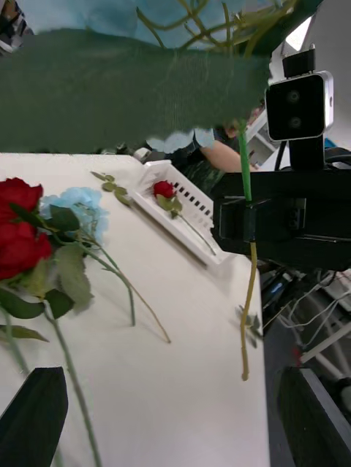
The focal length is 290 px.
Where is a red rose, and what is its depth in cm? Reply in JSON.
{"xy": [20, 246], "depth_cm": 33.9}
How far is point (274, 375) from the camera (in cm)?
216.2
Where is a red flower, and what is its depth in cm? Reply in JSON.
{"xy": [164, 188], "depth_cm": 94.1}
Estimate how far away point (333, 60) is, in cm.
408.4
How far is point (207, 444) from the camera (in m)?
0.383
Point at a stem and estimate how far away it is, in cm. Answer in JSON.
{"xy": [78, 391], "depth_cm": 32.5}
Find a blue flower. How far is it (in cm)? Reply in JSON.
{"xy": [85, 205], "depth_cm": 46.4}
